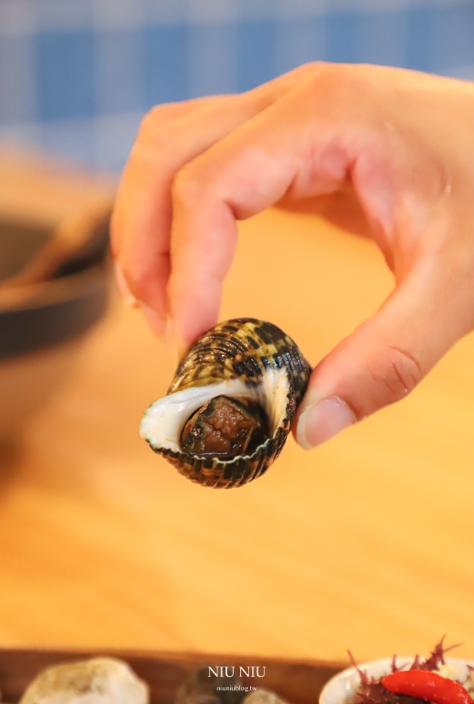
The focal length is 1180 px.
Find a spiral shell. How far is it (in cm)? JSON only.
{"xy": [234, 377], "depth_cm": 23.9}
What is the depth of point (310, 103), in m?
0.274
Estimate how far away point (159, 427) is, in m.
0.235
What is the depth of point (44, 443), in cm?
35.0
